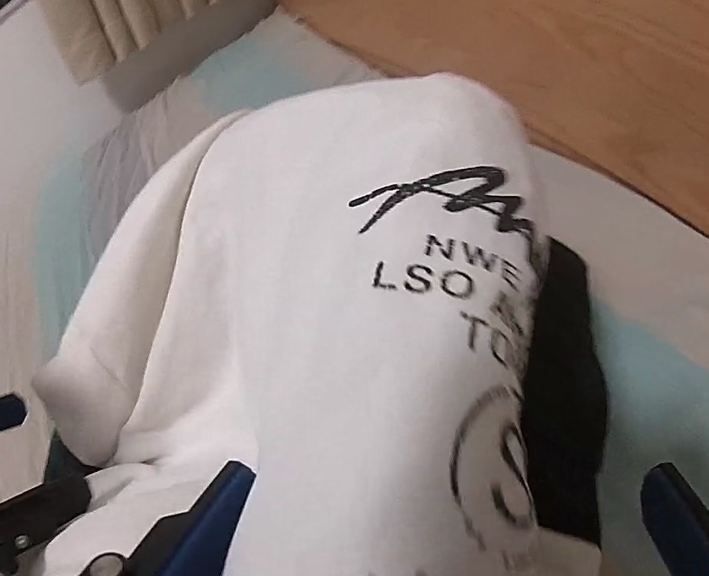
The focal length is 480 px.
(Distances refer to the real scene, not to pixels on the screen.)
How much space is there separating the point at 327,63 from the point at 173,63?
0.382 metres

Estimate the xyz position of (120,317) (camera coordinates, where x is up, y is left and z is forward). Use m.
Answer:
(-0.011, 0.118, 0.217)

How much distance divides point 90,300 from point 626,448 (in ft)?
1.164

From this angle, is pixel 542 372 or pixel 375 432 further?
pixel 542 372

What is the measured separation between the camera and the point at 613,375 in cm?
31.2

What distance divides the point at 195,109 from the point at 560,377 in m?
0.843

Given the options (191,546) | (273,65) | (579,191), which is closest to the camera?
(191,546)

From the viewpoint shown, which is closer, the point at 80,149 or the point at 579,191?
the point at 579,191

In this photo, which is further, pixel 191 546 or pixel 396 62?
pixel 396 62

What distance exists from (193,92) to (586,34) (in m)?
0.757

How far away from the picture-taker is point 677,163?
352 mm

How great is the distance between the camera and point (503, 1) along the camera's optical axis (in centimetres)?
43.6

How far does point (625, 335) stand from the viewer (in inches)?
12.78

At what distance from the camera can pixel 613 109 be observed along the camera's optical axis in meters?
0.385

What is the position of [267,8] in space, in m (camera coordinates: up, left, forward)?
(0.670, 0.241, 0.990)

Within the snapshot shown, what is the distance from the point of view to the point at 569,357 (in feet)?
0.650

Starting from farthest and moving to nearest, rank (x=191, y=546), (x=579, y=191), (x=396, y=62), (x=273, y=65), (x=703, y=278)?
(x=273, y=65), (x=396, y=62), (x=579, y=191), (x=703, y=278), (x=191, y=546)

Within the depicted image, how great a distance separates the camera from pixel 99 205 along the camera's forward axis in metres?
0.749

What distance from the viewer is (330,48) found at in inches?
33.97

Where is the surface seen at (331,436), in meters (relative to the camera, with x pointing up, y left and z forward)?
(-0.029, 0.005, 0.092)

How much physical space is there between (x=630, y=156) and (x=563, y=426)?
1.132 feet

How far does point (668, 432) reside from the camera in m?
0.276

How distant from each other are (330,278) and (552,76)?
433 mm
